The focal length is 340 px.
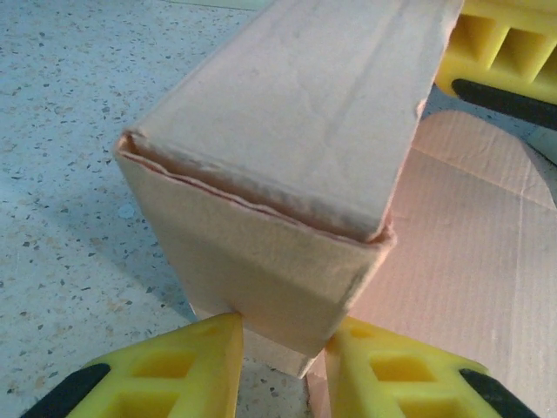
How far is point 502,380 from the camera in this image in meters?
0.14

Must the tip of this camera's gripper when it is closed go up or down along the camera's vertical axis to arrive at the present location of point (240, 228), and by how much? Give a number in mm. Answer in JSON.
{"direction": "up", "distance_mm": 31}

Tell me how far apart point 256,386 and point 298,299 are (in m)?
0.08

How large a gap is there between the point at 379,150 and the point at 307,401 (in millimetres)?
109

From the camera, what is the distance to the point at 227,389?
7.6 centimetres

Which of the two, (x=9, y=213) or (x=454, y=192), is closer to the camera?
(x=9, y=213)

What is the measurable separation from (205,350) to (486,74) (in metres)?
0.09

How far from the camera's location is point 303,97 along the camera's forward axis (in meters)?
0.05

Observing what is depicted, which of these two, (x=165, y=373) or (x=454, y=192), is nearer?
(x=165, y=373)

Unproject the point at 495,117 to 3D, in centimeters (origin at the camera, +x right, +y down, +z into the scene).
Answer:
(16.0, -6.7, 24.7)

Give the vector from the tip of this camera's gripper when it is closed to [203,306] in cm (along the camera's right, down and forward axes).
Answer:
(-2.3, -0.5, 0.6)

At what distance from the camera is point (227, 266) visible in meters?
0.07

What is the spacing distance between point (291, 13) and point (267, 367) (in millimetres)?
116

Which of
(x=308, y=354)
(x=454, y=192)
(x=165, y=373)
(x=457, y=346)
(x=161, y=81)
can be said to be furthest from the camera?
(x=161, y=81)

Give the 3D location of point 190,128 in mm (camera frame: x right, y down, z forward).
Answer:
(-12, -11, 47)

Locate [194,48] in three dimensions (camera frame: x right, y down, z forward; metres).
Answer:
(-0.059, -0.112, 0.236)

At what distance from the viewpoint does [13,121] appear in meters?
0.17

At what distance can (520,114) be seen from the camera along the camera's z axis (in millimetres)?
87

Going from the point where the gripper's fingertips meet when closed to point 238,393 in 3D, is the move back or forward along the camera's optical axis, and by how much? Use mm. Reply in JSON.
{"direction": "forward", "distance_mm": 28}

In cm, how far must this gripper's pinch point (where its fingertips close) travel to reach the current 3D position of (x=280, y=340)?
0.3

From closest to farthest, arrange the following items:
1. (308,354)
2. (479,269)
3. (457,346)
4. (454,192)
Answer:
(308,354) → (457,346) → (479,269) → (454,192)

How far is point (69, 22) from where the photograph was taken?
0.23 metres

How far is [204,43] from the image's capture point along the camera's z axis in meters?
0.24

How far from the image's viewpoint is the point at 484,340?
144 millimetres

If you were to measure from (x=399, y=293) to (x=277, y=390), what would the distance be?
0.07 meters

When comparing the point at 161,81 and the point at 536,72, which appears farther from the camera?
the point at 161,81

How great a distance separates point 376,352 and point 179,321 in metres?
0.09
